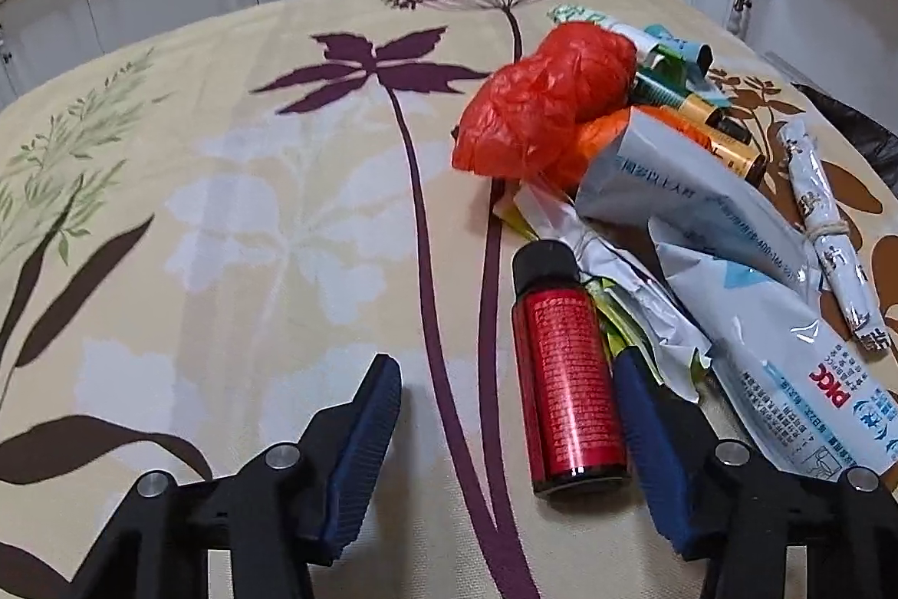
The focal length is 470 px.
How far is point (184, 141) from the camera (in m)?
0.203
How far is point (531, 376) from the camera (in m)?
0.115
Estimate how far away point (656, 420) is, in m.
0.086
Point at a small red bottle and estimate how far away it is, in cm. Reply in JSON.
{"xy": [573, 432], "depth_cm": 10.0}
